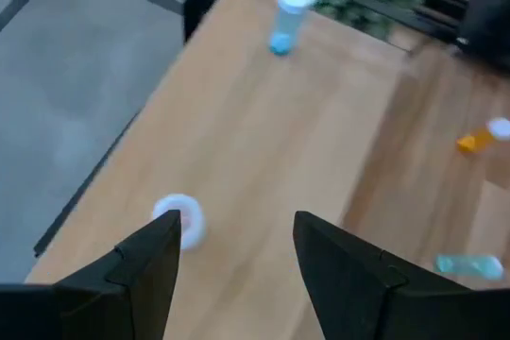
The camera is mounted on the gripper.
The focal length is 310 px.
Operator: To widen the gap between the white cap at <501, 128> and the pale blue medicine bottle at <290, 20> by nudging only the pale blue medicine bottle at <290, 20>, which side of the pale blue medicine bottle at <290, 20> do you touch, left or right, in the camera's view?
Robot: right
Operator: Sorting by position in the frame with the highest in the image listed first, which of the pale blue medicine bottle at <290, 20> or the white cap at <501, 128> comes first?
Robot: the pale blue medicine bottle
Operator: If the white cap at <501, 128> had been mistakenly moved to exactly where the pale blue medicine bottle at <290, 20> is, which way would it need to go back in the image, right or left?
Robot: right
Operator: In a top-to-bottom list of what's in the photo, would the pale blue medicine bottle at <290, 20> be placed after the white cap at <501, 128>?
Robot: no
